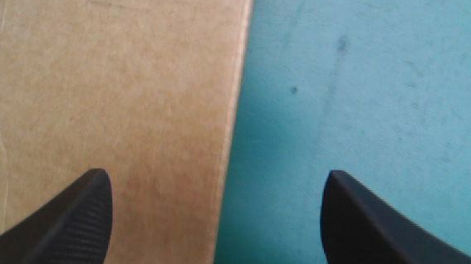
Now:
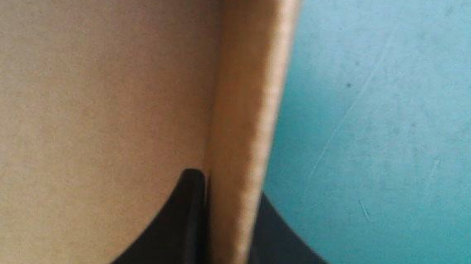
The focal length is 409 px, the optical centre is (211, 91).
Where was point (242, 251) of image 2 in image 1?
on the gripper
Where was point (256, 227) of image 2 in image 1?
on the gripper
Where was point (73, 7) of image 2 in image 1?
out of view
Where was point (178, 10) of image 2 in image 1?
out of view
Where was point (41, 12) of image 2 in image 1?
out of view
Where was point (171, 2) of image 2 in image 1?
out of view
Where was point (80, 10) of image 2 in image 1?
out of view
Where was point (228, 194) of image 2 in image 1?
on the gripper
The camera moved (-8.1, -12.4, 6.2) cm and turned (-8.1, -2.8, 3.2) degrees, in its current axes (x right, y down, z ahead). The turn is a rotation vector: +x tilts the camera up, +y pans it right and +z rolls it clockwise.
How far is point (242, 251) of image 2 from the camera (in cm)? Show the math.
In image 1: it moves with the camera, so can't triangulate
Estimated depth: about 7.8 cm
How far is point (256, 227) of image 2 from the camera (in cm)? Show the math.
In image 1: it moves with the camera, so can't triangulate
Estimated depth: about 8.6 cm
